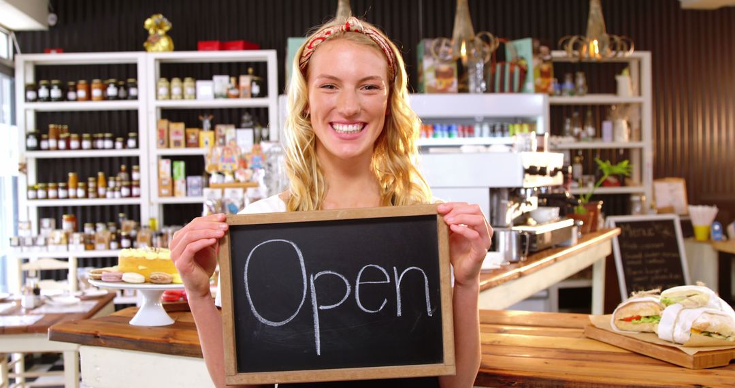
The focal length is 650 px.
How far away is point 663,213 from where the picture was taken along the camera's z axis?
5.80m

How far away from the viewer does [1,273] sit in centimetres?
526

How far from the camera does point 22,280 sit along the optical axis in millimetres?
5141

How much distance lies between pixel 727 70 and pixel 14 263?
6635 millimetres

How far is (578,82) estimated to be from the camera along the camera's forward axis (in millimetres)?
5820

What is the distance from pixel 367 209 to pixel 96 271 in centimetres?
148

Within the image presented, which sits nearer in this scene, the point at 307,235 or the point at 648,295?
the point at 307,235

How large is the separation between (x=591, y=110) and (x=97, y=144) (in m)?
4.39

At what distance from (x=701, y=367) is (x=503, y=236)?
1.53 metres

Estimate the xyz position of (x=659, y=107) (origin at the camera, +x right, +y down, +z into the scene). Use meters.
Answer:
(2.81, -0.84, 6.29)

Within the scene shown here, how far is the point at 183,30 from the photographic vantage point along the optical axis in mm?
5840

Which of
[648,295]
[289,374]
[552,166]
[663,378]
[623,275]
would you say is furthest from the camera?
[623,275]

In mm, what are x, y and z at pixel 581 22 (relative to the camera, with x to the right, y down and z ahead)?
(2013, -1616, 6133)

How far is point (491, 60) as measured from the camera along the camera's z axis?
19.2 ft

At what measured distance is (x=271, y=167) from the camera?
3430 millimetres

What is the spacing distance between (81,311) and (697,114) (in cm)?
573

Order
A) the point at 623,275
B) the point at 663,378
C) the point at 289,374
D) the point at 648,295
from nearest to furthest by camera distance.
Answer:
the point at 289,374 → the point at 663,378 → the point at 648,295 → the point at 623,275

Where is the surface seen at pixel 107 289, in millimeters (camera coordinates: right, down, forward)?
(-1697, 625, 4262)

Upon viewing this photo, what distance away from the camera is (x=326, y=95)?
1374 mm

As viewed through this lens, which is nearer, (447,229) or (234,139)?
(447,229)

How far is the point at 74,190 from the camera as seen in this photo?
5.40 meters

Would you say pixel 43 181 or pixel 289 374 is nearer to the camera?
pixel 289 374

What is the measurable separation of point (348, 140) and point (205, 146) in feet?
13.8
